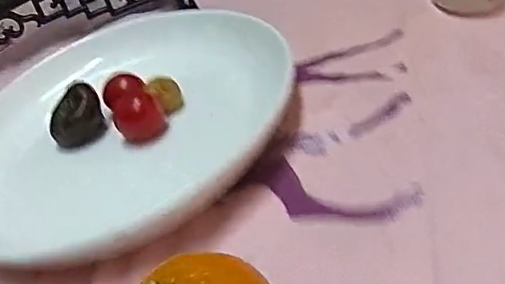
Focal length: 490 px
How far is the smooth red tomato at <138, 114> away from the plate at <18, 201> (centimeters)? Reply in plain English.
The real-world distance between the smooth red tomato at <138, 114> and the plate at <18, 201> is approximately 10.1 centimeters.
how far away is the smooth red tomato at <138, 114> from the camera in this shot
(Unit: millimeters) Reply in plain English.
In this image, the depth of the smooth red tomato at <138, 114> is roughly 305 millimeters.
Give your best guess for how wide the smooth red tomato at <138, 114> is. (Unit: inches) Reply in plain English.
To fit around the smooth red tomato at <138, 114>, the fingers should spread 1.3 inches.
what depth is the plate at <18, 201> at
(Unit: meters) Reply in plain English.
The z-distance from the camera to the plate at <18, 201> is 0.314 meters.
